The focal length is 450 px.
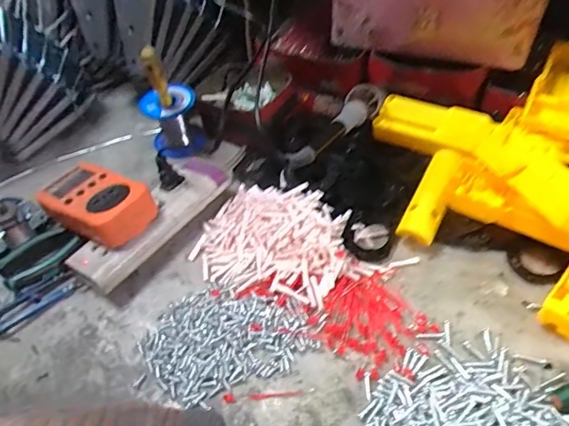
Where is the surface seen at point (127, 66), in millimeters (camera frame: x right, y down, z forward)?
(-207, -193, 596)

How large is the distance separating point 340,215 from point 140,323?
21.4 cm

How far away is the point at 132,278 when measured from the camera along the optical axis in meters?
0.437

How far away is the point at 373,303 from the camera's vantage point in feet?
1.310

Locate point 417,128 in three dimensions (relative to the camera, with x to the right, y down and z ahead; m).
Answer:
(0.137, -0.087, 0.465)

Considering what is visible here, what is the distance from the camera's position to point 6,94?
536 millimetres

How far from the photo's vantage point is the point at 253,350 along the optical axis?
378 mm

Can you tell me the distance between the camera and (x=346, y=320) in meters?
0.390

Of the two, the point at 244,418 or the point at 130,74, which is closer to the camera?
the point at 244,418

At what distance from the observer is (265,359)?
374mm

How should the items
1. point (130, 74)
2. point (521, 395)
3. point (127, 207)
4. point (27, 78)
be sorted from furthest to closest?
point (130, 74)
point (27, 78)
point (127, 207)
point (521, 395)

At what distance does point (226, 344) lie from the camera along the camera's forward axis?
0.381 m

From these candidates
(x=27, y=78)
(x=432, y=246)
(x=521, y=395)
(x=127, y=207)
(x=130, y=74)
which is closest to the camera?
(x=521, y=395)

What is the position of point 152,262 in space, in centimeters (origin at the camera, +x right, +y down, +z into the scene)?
(-12.9, 4.9, 44.3)

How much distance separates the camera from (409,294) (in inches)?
16.09

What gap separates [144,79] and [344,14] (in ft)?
0.921

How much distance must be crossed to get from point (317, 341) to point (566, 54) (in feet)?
1.273

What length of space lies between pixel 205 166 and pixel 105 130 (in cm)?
18.3

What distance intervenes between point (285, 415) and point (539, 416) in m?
0.183

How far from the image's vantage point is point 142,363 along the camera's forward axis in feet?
1.245

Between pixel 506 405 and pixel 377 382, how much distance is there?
9.3 centimetres

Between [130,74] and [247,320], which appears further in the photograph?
[130,74]

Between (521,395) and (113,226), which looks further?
(113,226)
